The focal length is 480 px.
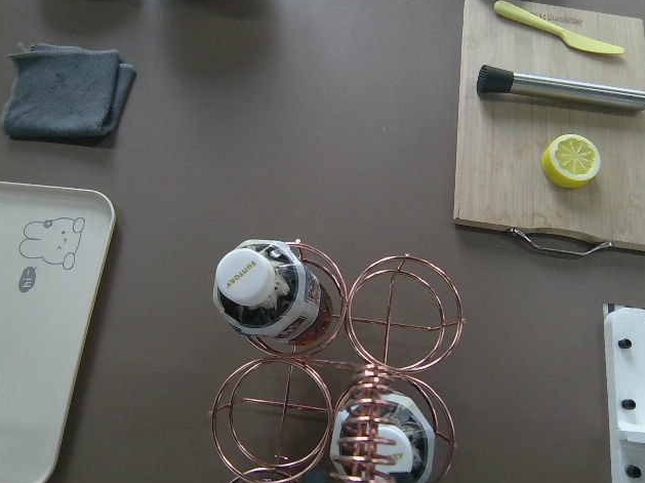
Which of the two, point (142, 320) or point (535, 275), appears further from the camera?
point (535, 275)

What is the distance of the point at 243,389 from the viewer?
1.549ft

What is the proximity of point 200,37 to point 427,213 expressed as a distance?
0.366m

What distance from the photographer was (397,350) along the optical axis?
489mm

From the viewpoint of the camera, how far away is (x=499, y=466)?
456 millimetres

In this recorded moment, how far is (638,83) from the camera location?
1.985 feet

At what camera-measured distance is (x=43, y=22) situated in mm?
613

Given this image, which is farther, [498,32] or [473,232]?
[498,32]

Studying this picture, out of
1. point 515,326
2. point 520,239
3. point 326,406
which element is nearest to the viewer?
point 326,406

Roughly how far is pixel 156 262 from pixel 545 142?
466 millimetres

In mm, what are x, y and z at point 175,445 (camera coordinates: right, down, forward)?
(-139, 194, 452)

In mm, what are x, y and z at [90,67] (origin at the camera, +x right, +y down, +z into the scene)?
(-281, -212, 580)

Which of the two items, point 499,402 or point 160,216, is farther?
point 160,216

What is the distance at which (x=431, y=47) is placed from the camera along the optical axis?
622mm

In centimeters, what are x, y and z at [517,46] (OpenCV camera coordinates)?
(25.3, -25.3, 61.8)

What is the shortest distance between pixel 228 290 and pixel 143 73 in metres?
0.407

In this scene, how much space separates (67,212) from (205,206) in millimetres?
150

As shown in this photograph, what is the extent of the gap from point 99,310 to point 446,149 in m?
0.427

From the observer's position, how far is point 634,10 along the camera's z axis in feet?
2.160

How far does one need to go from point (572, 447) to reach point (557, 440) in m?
0.016

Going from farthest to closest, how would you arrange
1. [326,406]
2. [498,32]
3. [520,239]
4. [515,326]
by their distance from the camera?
[498,32] → [520,239] → [515,326] → [326,406]

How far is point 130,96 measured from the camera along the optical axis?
22.83 inches

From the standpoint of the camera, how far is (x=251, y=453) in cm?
45.2
